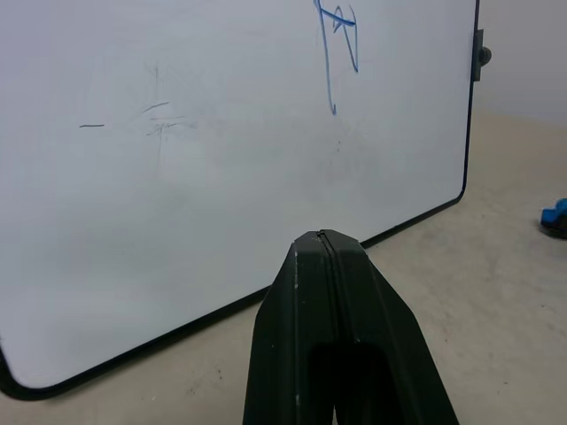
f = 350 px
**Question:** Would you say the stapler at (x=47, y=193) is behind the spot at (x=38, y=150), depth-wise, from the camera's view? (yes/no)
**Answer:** I can't tell, because I don't see any stapler.

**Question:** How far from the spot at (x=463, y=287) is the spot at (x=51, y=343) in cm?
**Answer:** About 20.0 cm.

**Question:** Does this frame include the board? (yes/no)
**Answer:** yes

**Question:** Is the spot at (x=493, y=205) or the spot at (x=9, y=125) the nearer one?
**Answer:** The spot at (x=9, y=125) is in front.

